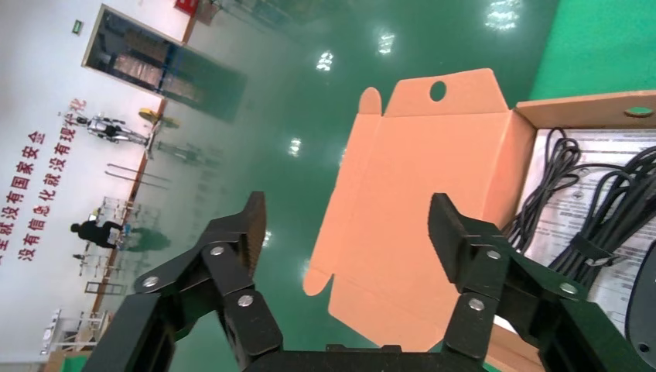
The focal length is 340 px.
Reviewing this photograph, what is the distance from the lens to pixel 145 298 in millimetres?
91

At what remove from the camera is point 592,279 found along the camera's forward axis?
0.253m

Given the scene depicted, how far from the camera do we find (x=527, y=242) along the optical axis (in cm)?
30.2

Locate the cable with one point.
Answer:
(610, 216)

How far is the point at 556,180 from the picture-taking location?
297 mm

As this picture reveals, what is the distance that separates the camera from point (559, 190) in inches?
11.75

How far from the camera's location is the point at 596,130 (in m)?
0.291

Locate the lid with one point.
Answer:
(418, 178)

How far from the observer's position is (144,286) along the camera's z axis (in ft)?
0.319

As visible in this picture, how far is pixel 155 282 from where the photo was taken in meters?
0.099
